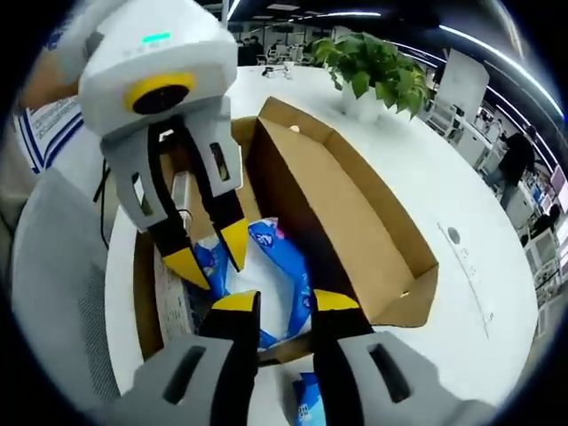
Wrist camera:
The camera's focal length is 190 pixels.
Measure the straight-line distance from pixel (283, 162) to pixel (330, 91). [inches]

29.6 inches

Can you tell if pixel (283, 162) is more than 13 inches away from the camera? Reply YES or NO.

NO

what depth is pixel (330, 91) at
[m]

0.720 metres

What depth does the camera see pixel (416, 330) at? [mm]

157 millimetres

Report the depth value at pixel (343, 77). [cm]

42.6 centimetres

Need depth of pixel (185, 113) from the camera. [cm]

8.9 centimetres

